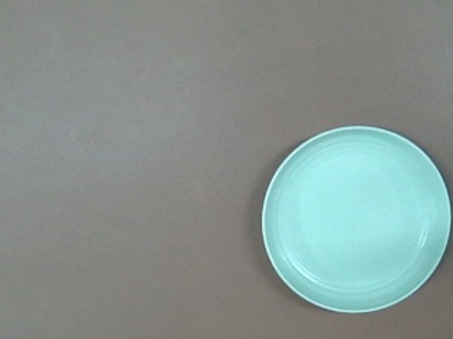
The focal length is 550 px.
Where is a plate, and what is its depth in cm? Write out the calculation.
Position in the image: (357, 202)
Edges: (262, 219), (450, 219)
Span in the image = 450 − 262 = 188 px
Physical span ≈ 19.9 cm
Distance from the camera = focal length × physical span / span in the image = 550 × 19.9 / 188 = 58.2 cm
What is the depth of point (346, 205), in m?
0.596
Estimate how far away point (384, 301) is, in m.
0.597
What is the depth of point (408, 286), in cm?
59.6
